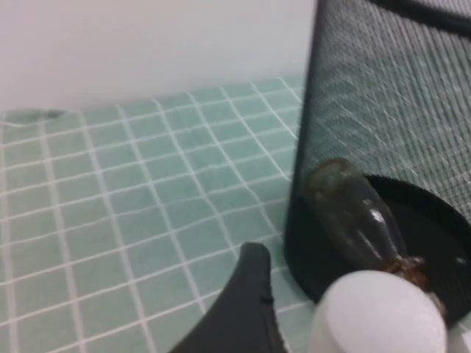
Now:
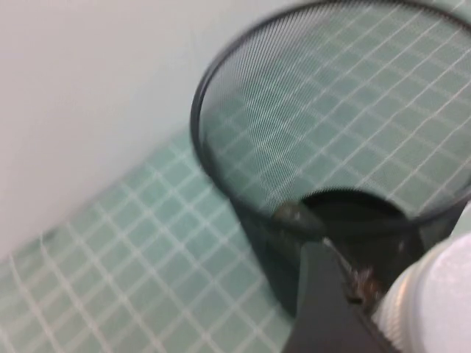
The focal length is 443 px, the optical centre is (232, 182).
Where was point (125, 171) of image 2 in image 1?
[165, 87]
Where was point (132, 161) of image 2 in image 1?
[177, 80]
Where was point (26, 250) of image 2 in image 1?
[23, 116]
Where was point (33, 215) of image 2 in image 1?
[51, 75]
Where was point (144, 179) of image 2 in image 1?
[180, 105]
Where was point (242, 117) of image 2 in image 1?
hidden
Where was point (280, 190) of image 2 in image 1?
hidden
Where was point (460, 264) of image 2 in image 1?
moved
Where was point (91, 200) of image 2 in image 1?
[116, 98]
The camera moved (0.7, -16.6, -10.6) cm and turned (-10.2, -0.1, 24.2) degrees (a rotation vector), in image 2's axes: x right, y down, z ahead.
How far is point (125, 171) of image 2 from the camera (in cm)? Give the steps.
In image 1: (165, 87)
Lens distortion: small
With the camera's turn undone = (165, 87) rotated by (10.2, 0.1, -24.2) degrees = (111, 41)
Shift in y = 41 − 171 = -130 px
Pixels from centre = 41 − 182 = -141 px
Depth = (focal length × move down − pixels from centre × move ahead) / shift = (443 × (-16.6) − (-141) × (-10.6)) / (-130) = (-7353.8 − 1494.6) / (-130) = -8848.4 / (-130) = 68.1 cm
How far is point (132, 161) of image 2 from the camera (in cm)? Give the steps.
In image 1: (177, 80)
Lens distortion: small
With the camera's turn undone = (177, 80) rotated by (10.2, 0.1, -24.2) degrees = (119, 29)
Shift in y = 29 − 161 = -132 px
Pixels from centre = 29 − 182 = -153 px
Depth = (focal length × move down − pixels from centre × move ahead) / shift = (443 × (-16.6) − (-153) × (-10.6)) / (-132) = (-7353.8 − 1621.8) / (-132) = -8975.6 / (-132) = 68.0 cm
